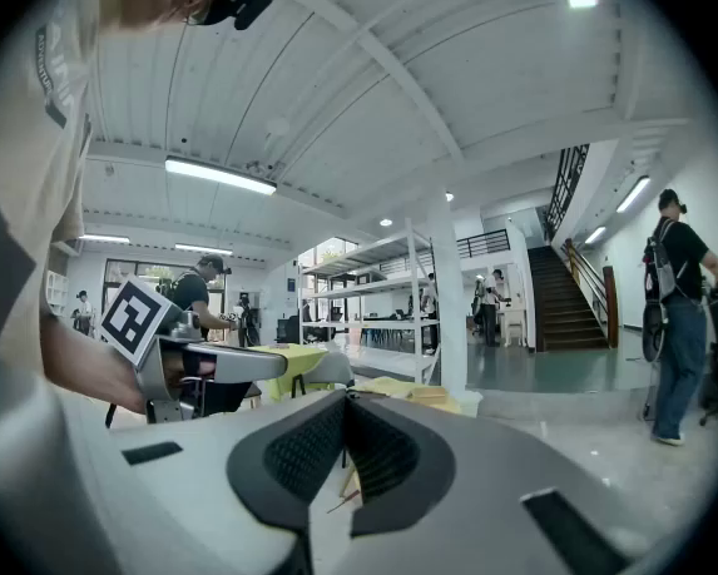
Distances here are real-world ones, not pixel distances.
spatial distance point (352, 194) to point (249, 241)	255.2 centimetres
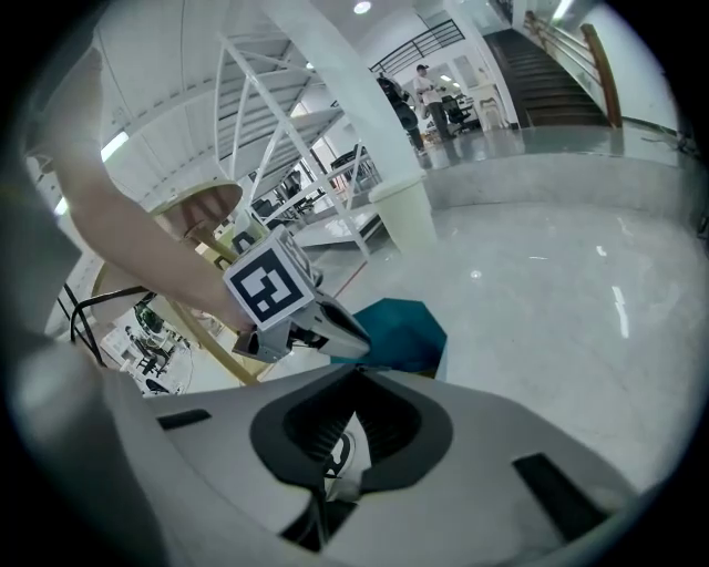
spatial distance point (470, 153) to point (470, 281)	117.1 centimetres
